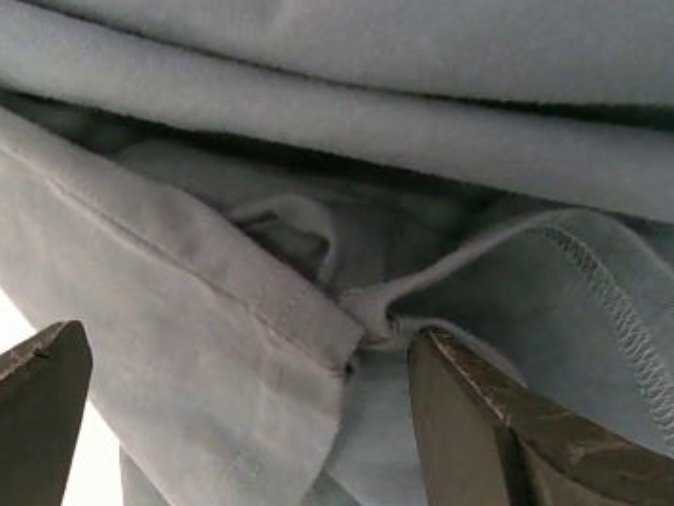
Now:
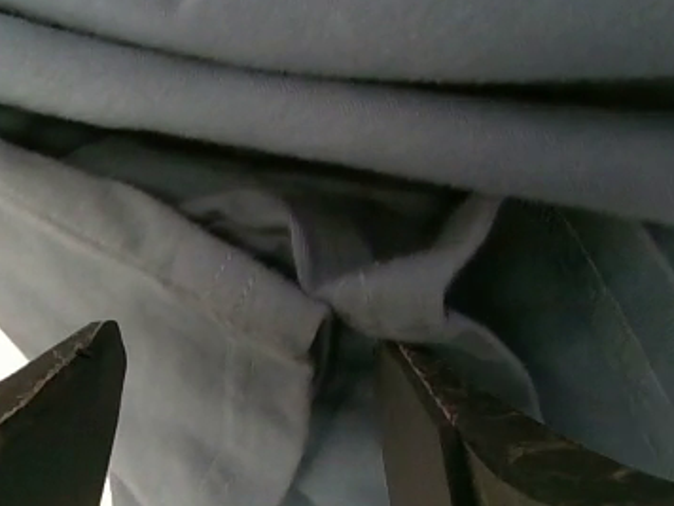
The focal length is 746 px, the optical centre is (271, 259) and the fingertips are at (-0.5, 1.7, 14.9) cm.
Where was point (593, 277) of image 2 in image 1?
[604, 276]
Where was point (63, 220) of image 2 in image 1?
[124, 222]
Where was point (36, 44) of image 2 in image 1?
[126, 52]
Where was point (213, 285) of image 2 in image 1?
[263, 295]
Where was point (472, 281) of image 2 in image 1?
[492, 282]
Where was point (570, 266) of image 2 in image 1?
[582, 267]
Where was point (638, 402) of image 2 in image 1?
[648, 386]
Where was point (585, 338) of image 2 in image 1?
[596, 330]
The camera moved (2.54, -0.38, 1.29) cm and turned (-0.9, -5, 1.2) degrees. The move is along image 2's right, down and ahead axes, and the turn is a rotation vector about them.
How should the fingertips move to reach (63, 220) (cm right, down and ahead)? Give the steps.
In image 1: (124, 222)
Lens distortion: small
With the camera's turn undone = (124, 222) rotated by (0.9, 5, -1.2) degrees = (190, 213)
Shift in x = 190 - 63 = 127 px
Pixels from centre = 190 - 271 = -81 px
Depth = (focal length × move right - pixels from centre × move ahead) / shift = (746 × 2.54 - (-81) × 1.29) / 127 = (1894.84 - (-104.49)) / 127 = 1999.33 / 127 = 15.7 cm
Right of the camera = (x - centre x) × depth / focal length = (63 - 271) × 15.7 / 746 = -4.4 cm
Down from the camera = (y - centre y) × depth / focal length = (220 - 259) × 15.7 / 746 = -0.8 cm
From the fingertips = (right, down, depth) - fingertips = (-4.4, -0.8, 15.7) - (-0.5, 1.7, 14.9) = (-3.9, -2.5, 0.8) cm
Between the fingers? no
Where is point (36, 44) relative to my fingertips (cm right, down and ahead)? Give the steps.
In image 1: (126, 52)
Lens distortion: small
With the camera's turn undone = (126, 52) rotated by (0.9, 5, -1.2) degrees = (188, 45)
Shift in x = 188 - 36 = 152 px
Pixels from centre = 188 - 271 = -83 px
Depth = (focal length × move right - pixels from centre × move ahead) / shift = (746 × 2.54 - (-83) × 1.29) / 152 = (1894.84 - (-107.07)) / 152 = 2001.91 / 152 = 13.2 cm
Right of the camera = (x - centre x) × depth / focal length = (36 - 271) × 13.2 / 746 = -4.2 cm
Down from the camera = (y - centre y) × depth / focal length = (44 - 259) × 13.2 / 746 = -3.8 cm
From the fingertips = (right, down, depth) - fingertips = (-4.2, -3.8, 13.2) - (-0.5, 1.7, 14.9) = (-3.7, -5.5, -1.7) cm
Between the fingers? no
